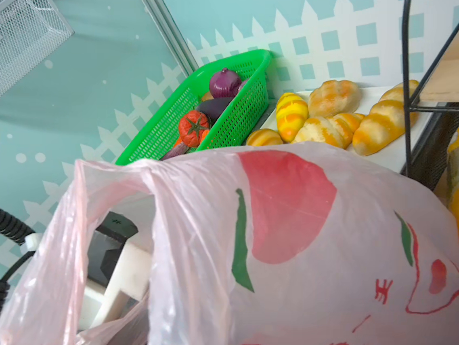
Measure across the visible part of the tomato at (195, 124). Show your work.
Actual span ~ 7.6 cm
Endpoints: (183, 143), (203, 113)
Span in pixels = sqrt((203 - 183)**2 + (143 - 113)**2) = 36 px
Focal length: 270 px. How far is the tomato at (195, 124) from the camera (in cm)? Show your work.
Distance = focal length * actual span / span in pixels = 270 * 7.6 / 36 = 57.0 cm
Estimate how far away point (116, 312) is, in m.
0.14
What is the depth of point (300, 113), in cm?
48.5
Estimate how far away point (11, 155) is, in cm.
60.0
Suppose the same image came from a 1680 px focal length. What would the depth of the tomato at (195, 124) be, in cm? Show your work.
Distance = focal length * actual span / span in pixels = 1680 * 7.6 / 36 = 354.7 cm
